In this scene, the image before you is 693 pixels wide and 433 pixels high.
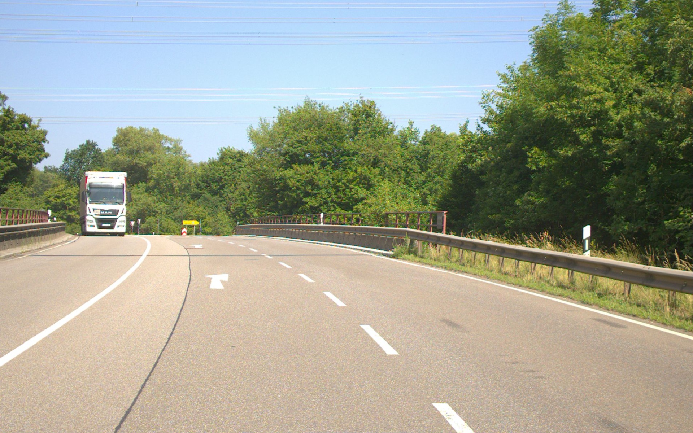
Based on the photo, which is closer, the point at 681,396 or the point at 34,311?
the point at 681,396

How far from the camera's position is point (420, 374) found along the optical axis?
1095 centimetres

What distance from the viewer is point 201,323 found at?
1535 cm

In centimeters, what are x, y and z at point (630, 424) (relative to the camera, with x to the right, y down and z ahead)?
(197, 145, 853)

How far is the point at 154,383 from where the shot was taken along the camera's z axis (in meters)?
10.3

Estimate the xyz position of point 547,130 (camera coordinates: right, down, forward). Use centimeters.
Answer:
(605, -241, 3676)

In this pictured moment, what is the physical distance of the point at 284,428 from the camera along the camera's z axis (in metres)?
8.30

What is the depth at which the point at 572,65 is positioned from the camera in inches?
1448

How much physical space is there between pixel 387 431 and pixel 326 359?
3.77 m

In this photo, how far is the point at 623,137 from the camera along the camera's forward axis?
3450 cm

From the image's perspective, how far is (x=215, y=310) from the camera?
17.1m

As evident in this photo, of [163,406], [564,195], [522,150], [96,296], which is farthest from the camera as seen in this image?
[522,150]

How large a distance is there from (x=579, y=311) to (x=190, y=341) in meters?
6.47

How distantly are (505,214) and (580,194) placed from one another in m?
3.74

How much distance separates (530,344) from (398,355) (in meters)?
1.82

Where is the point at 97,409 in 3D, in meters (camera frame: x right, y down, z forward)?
(-1.80, 1.43, 9.03)

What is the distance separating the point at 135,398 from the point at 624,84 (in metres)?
26.4

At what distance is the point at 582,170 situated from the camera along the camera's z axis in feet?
116

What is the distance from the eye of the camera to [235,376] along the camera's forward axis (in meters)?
10.7

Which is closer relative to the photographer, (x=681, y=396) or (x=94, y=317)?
(x=681, y=396)

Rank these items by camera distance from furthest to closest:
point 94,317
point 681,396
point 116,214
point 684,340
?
1. point 116,214
2. point 94,317
3. point 684,340
4. point 681,396

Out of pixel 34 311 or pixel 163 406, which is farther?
pixel 34 311

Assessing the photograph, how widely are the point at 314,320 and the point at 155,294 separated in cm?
483
